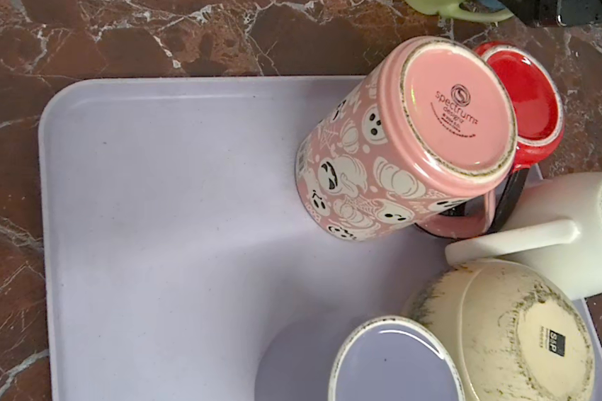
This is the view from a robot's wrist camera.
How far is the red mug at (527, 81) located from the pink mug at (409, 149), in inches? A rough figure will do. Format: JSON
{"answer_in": 6}
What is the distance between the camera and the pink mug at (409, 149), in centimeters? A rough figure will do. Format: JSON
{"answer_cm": 23}
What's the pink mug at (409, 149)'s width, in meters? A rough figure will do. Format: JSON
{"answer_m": 0.08}
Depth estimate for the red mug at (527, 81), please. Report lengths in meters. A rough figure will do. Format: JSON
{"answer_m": 0.32}
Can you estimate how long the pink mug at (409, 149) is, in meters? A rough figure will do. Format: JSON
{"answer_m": 0.13}
